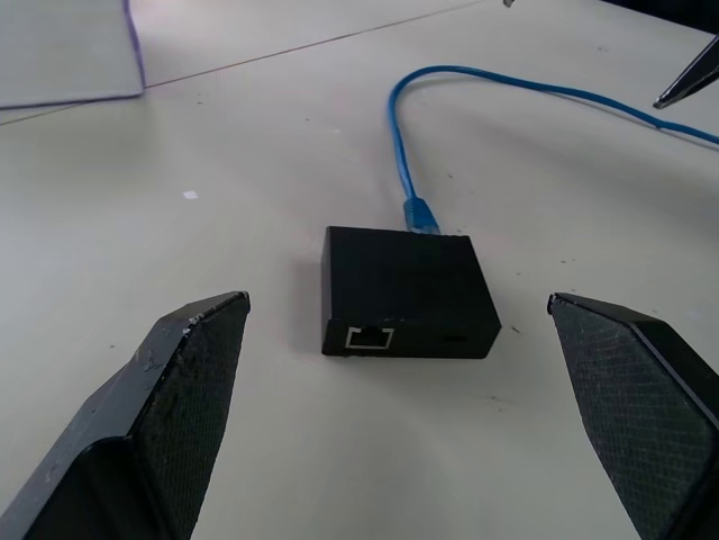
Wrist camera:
Find the distance between the spot at (411, 397) and the camera.
1: 7.0 cm
2: 13.6 cm
Answer: 2: 13.6 cm
Estimate depth: the box at (406, 290).
1: 14.4 cm
2: 23.6 cm
Answer: 1: 14.4 cm
From where this photo was taken, how far away is the spot at (288, 62)?
1: 27.9 cm
2: 48.0 cm
3: 82.7 cm
Answer: 1: 27.9 cm
Distance of the spot at (480, 303) from the lens?
1: 23.0 cm
2: 14.5 cm
Answer: 2: 14.5 cm
Of the two, the spot at (373, 145) and the spot at (675, 504), which one is farther back?
1: the spot at (675, 504)
2: the spot at (373, 145)
Answer: 2: the spot at (373, 145)
Let me know whether the spot at (401, 203) is farther from the camera than 9 cm.
1: No
2: Yes
Answer: 2: Yes
